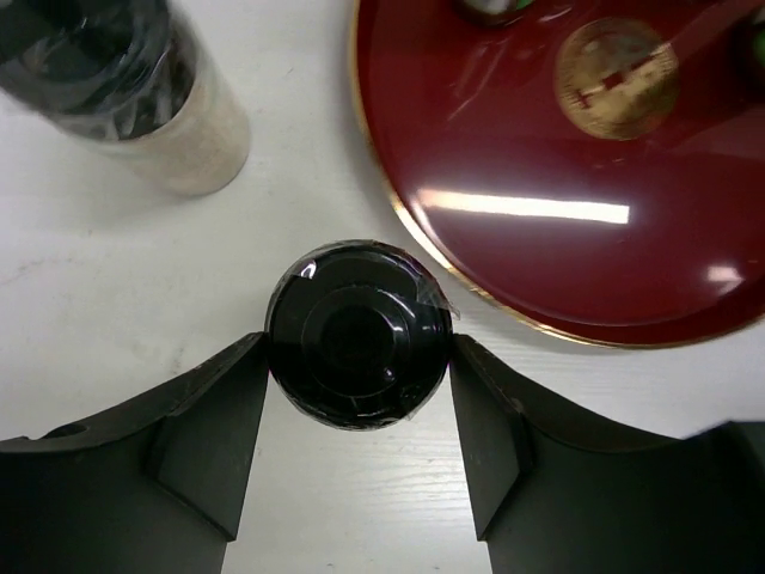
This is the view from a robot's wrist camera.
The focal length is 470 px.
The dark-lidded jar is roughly 56 mm across.
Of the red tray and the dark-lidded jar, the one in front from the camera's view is the dark-lidded jar.
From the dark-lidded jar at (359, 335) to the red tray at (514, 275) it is 149 mm.
